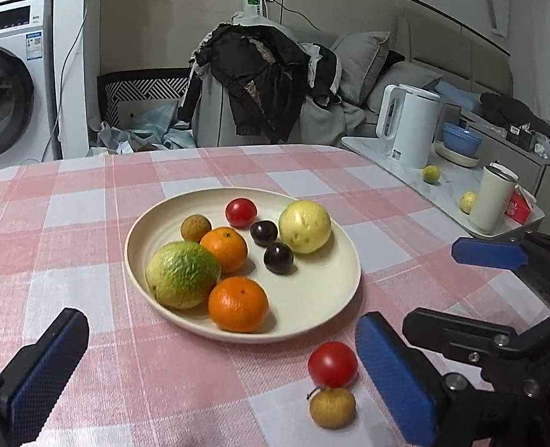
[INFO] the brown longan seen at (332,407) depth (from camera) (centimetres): 15.6
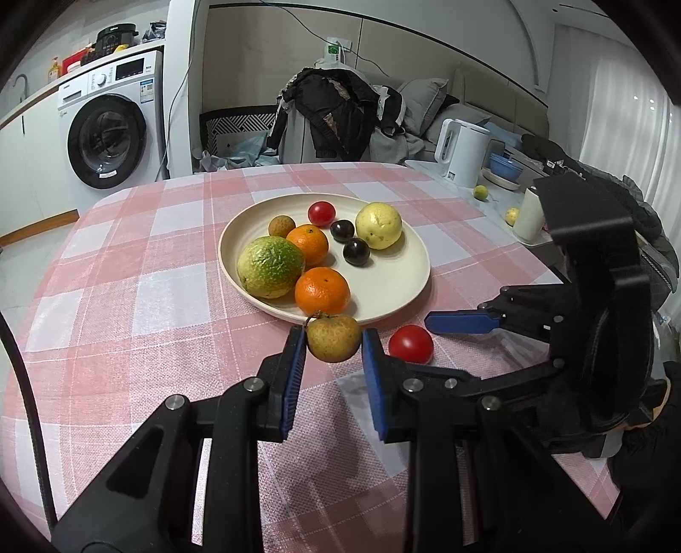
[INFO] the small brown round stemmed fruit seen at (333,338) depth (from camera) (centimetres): 11.5
